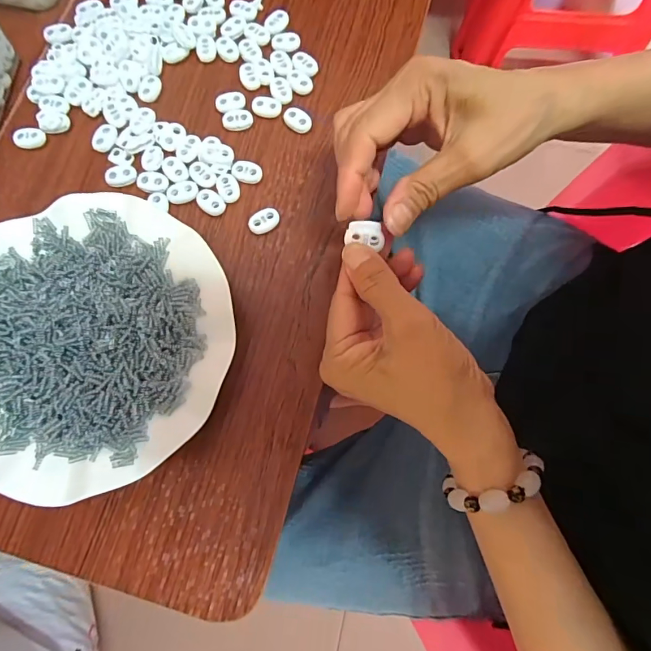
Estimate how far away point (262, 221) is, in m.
0.301
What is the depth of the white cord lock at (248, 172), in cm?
31.3
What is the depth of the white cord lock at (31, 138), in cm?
32.3
